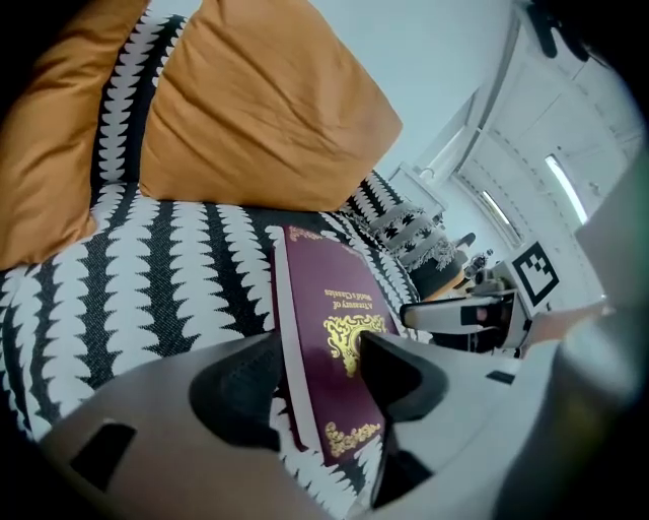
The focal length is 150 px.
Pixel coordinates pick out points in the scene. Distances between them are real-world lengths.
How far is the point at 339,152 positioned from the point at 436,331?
1.044ft

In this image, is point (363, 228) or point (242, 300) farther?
point (363, 228)

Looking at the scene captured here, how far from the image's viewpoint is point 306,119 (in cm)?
17.1

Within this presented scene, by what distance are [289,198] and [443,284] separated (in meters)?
0.514

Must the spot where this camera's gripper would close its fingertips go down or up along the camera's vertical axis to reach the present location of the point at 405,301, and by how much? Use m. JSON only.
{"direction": "down", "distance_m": 0.054}

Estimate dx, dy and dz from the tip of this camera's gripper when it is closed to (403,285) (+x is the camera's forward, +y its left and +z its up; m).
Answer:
(0.266, -0.204, -0.016)

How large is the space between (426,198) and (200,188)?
1.341 meters

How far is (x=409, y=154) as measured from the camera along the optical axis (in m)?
0.979

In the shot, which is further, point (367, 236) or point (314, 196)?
point (367, 236)

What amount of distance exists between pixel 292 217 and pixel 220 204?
0.138m

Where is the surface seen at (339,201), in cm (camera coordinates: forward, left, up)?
(41.1, -4.5, 16.4)

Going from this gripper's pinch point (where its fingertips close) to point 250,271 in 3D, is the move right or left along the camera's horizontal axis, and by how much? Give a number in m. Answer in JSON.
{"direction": "left", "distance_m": 0.090}

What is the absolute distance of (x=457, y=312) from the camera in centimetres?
11.4

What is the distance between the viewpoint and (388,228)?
1.505 feet

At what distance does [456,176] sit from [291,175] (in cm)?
610.2

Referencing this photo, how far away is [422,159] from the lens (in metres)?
1.741

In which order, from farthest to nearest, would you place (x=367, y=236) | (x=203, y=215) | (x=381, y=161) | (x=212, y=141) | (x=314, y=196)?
(x=381, y=161) → (x=367, y=236) → (x=314, y=196) → (x=203, y=215) → (x=212, y=141)

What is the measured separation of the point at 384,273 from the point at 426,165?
285.3 centimetres

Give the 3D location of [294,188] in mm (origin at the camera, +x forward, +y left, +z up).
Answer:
(267, 53, 134)

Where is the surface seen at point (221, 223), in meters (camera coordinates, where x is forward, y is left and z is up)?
(0.182, 0.138, 0.049)

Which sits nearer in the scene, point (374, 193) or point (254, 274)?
point (254, 274)

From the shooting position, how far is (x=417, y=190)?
1031mm

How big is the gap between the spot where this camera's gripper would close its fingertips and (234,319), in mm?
87

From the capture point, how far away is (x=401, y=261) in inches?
18.26

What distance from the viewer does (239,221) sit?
206mm

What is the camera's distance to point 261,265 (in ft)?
0.581

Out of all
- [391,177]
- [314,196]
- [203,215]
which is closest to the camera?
[203,215]
